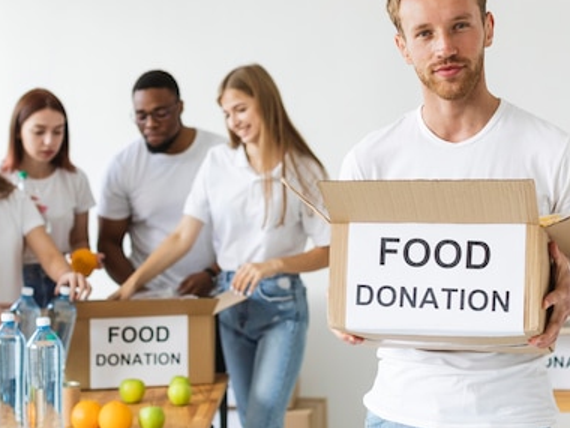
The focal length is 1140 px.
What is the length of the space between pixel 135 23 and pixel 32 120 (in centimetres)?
133

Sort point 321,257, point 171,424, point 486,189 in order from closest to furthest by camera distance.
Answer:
point 486,189, point 171,424, point 321,257

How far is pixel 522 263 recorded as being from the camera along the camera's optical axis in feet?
5.04

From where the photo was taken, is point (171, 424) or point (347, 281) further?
point (171, 424)

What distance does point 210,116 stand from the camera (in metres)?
4.83

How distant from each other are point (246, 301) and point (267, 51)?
5.69 ft

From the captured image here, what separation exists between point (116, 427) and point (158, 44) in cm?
268

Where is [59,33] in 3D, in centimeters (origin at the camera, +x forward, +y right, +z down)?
(488, -98, -78)

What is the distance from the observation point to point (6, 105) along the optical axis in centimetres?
488

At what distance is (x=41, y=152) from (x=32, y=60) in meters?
1.31

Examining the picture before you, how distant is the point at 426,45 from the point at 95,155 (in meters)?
3.37

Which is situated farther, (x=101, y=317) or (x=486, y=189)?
(x=101, y=317)

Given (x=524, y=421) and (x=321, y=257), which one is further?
(x=321, y=257)

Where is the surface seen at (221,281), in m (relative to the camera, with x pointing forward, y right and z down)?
(3.52, -0.20, 0.21)

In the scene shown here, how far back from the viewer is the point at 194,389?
297 centimetres

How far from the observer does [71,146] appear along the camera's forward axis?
192 inches

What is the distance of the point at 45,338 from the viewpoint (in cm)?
233

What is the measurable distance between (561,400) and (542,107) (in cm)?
214

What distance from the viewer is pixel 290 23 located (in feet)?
15.9

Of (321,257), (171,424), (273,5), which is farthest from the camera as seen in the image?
(273,5)

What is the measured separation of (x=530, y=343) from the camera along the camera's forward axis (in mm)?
1556

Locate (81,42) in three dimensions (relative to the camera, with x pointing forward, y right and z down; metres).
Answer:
(4.87, -0.88, -0.74)

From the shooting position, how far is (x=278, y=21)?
4840 millimetres
